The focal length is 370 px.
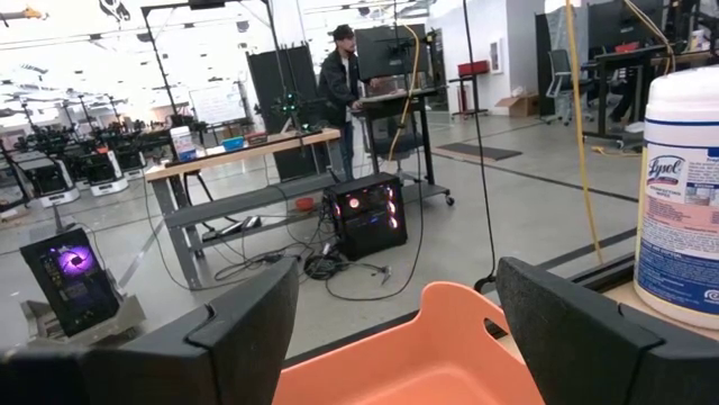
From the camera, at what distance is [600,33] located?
3.177 m

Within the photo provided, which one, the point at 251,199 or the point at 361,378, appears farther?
the point at 251,199

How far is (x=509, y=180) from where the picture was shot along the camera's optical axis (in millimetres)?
2803

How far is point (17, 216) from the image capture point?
366.5 centimetres

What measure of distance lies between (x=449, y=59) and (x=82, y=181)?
4699 mm

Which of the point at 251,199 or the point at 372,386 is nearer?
the point at 372,386

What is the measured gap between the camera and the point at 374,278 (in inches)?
72.13

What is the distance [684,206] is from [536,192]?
244.3 cm

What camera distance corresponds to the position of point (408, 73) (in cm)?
215.5

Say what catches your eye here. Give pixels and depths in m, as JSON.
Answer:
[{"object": "orange bin", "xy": [449, 321], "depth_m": 0.304}]

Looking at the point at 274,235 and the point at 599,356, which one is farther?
the point at 274,235

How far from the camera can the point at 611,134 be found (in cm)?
333.1

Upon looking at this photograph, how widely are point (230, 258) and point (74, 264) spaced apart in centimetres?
82.8

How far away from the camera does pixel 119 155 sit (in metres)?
4.246

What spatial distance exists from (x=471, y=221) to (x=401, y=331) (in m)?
2.058

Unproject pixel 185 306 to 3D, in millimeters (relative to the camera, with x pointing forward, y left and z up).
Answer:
(1832, 895, -507)

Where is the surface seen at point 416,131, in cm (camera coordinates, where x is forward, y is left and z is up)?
(248.1, -36.6, 51.2)

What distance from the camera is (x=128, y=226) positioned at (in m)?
3.258
